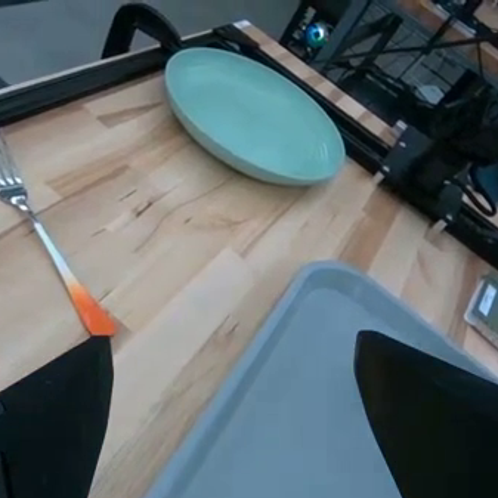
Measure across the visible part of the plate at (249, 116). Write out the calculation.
True span ≈ 24.7 cm
Edge pixels: (169, 63), (335, 174)
Span in pixels = √((335 - 169)² + (174 - 63)²) = 200 px
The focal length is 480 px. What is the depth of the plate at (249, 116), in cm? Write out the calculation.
Depth = focal length · true span / span in pixels = 480 · 24.7 / 200 = 59.3 cm
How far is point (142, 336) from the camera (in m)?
0.370
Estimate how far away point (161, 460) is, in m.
0.318
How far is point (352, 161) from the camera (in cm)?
69.0
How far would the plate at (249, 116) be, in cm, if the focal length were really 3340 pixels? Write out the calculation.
Depth = focal length · true span / span in pixels = 3340 · 24.7 / 200 = 412.5 cm
